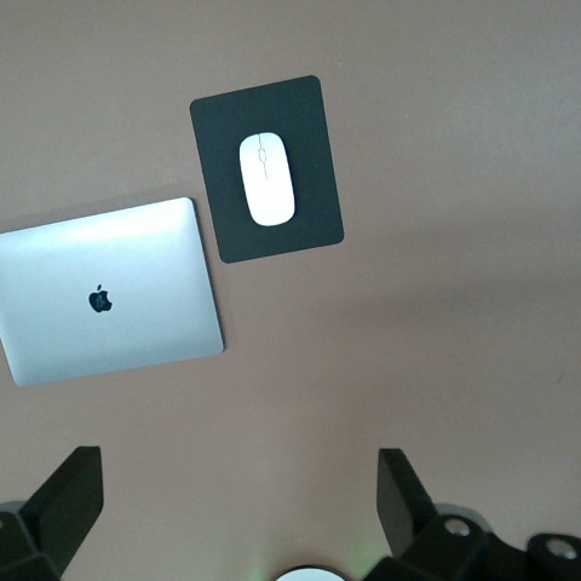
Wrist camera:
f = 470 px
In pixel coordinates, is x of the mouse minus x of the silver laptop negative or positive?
positive
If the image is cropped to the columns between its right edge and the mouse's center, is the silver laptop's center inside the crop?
no
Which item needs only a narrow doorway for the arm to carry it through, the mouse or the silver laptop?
the mouse
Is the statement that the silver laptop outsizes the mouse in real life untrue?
no
